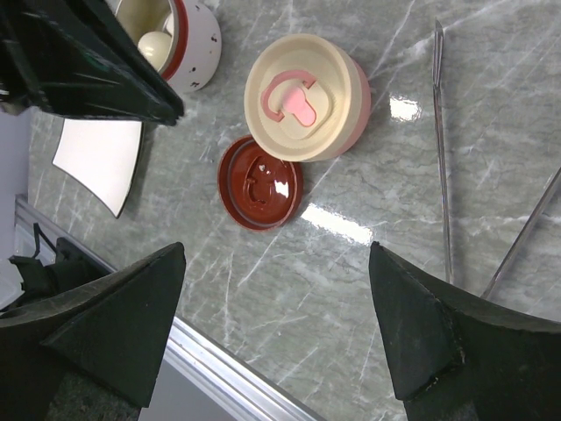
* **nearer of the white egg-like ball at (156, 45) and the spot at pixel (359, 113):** the spot at pixel (359, 113)
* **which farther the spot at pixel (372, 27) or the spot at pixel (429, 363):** the spot at pixel (372, 27)
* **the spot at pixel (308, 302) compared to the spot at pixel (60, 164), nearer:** the spot at pixel (308, 302)
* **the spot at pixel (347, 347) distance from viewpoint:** 0.40 m
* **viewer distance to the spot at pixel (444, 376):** 0.08 m
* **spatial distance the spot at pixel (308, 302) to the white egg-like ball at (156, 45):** 0.36 m
